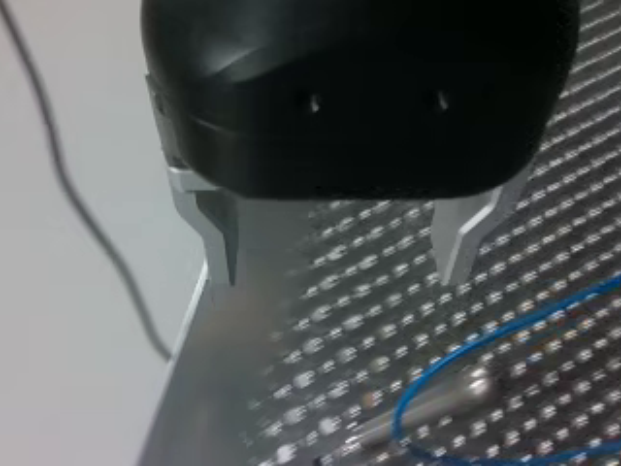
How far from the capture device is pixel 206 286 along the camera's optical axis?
0.342 metres

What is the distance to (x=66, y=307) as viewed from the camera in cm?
33.1

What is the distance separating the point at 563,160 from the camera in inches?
16.53

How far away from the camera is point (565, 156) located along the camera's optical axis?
42.1 cm

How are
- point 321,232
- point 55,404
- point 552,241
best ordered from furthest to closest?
point 552,241
point 321,232
point 55,404

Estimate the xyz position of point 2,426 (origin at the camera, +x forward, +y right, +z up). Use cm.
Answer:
(30.0, -16.0, -10.0)

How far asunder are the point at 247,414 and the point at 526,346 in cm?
17.2

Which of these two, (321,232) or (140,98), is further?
(140,98)

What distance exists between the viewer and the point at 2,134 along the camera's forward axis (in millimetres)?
372

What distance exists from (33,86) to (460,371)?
1.069 ft

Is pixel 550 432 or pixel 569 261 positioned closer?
pixel 550 432

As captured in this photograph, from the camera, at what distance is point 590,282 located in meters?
0.384

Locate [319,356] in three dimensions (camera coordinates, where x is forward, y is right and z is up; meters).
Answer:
(0.336, 0.005, -0.071)

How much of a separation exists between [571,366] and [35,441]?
12.03 inches

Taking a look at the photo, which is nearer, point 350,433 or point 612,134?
point 350,433

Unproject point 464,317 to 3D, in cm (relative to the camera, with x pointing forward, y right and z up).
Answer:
(36.0, 9.3, -5.1)

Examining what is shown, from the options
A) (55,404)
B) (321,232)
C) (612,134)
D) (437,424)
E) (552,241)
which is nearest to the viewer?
(55,404)

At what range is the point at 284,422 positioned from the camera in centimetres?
31.8

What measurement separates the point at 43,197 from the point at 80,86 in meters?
0.085

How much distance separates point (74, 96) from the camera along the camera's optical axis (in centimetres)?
39.1

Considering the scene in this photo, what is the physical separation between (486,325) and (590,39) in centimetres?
25.8

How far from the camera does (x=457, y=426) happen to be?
33.3cm

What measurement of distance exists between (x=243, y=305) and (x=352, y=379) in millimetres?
75
